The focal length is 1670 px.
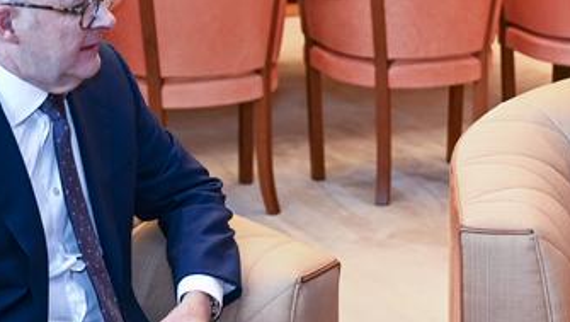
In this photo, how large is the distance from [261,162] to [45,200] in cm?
274

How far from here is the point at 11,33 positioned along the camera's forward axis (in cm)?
243

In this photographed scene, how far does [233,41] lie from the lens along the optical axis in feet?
16.6

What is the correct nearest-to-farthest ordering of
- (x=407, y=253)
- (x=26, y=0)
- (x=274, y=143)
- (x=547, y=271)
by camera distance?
(x=26, y=0) → (x=547, y=271) → (x=407, y=253) → (x=274, y=143)

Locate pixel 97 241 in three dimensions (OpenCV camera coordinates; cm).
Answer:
(-29, 12, 259)

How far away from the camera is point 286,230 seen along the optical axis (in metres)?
5.09

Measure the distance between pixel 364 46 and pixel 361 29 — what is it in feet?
0.19

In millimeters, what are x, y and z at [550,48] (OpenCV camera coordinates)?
(885, -375, 5536)

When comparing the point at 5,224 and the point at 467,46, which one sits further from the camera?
the point at 467,46

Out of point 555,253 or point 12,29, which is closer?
point 12,29

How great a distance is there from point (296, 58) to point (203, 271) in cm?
482

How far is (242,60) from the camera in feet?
16.8

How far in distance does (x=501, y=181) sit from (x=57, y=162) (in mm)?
898

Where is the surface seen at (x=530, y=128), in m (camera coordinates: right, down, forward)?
(0.49, -0.07, 3.34)

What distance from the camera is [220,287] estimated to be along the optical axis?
2.68m

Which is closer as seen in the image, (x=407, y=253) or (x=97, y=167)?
(x=97, y=167)

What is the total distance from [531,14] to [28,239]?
11.2ft

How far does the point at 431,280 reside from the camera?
181 inches

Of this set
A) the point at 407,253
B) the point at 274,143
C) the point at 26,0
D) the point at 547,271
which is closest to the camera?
the point at 26,0

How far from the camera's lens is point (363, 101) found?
671 cm

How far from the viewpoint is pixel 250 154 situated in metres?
5.57

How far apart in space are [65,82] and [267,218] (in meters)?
2.78

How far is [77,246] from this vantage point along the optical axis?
2586 millimetres
